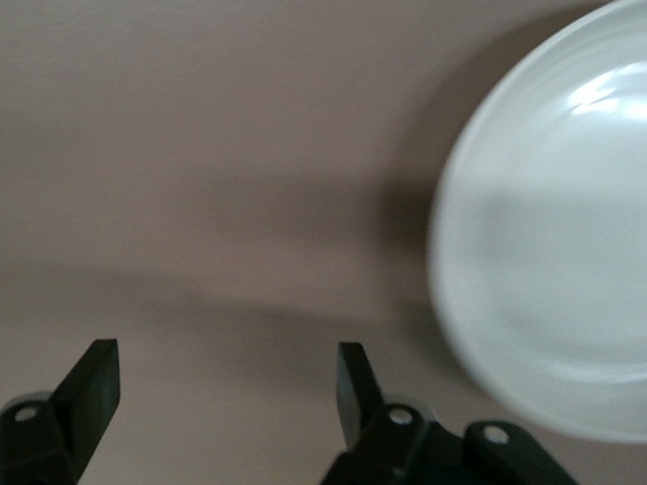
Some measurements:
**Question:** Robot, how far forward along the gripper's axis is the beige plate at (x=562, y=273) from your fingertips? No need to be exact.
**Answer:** 6 cm

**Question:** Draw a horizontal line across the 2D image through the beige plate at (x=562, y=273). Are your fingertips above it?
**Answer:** No

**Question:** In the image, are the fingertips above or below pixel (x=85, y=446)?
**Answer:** Above

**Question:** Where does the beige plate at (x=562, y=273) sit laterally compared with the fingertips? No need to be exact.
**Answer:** Right by 15 cm

